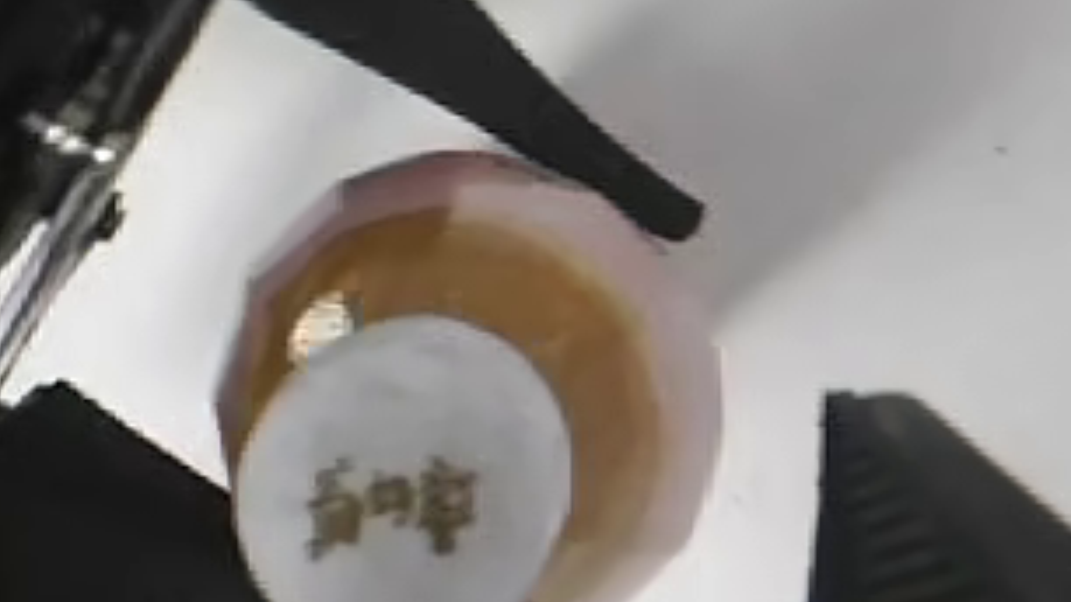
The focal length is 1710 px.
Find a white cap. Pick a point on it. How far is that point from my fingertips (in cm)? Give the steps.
Where the fingertips would meet: pixel (412, 531), depth ≈ 12.1 cm
White cap: pixel (407, 463), depth ≈ 15.6 cm
Ahead = object depth - fingertip depth = 15.6 - 12.1 = 3.5 cm
Right of the fingertips ≈ -0.1 cm
Down from the fingertips ≈ 0.1 cm
Distance = √(ahead² + right² + down²) = √(3.5² + (-0.1)² + 0.1²) = 3.5 cm
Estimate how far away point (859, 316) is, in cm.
36.3
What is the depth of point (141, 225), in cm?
38.7
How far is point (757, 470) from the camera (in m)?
0.367
